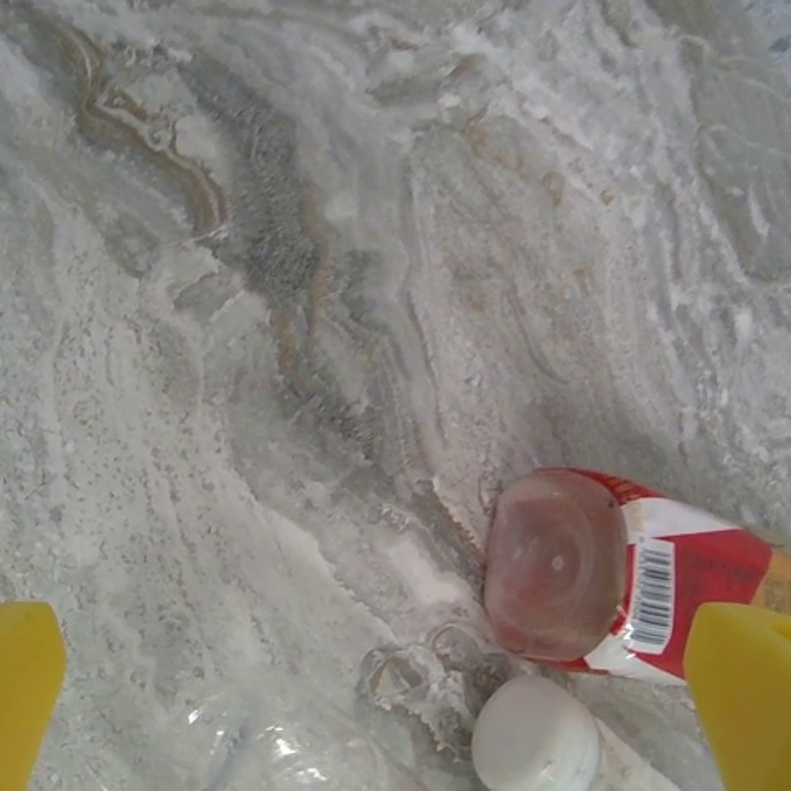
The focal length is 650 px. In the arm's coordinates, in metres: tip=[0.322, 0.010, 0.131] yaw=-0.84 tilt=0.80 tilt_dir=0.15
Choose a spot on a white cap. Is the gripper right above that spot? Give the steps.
White cap: pixel (538, 740)
Where the gripper would land: (182, 579)
Gap right in the image ≈ 0.105 m
Gap up in the image ≈ -0.051 m
Image right, in the arm's axes = (cos(yaw), sin(yaw)) = (cos(-0.84), sin(-0.84)) = (0.667, -0.745)
Image up, in the arm's axes = (-sin(yaw), cos(yaw)) = (0.745, 0.667)
Move = gap right · image right + gap up · image up = 0.105 · (0.667, -0.745) + (-0.051) · (0.745, 0.667) = (0.032, -0.112) m
Goal = tip + move = (0.322, 0.010) + (0.032, -0.112) = (0.354, -0.102) m
Distance to move = √(0.032² + (-0.112)²) = 0.116 m
Lined up (within 0.02 m)? 0.116 ≥ 0.02, so no
